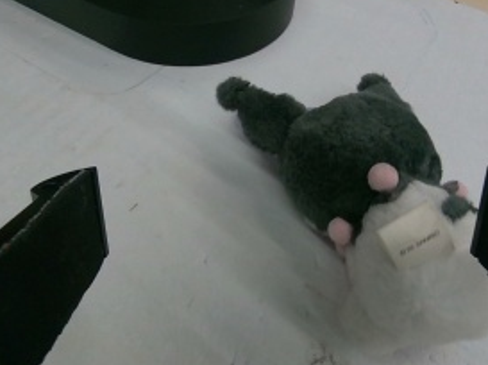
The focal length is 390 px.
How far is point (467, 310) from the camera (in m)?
0.111
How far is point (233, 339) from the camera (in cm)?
14.6
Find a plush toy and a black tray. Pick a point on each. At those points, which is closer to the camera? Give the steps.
Plush toy: pixel (353, 149), depth ≈ 13.7 cm
Black tray: pixel (176, 8), depth ≈ 27.6 cm
Depths: 13.7 < 27.6
Closer: plush toy
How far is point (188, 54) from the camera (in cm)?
23.3
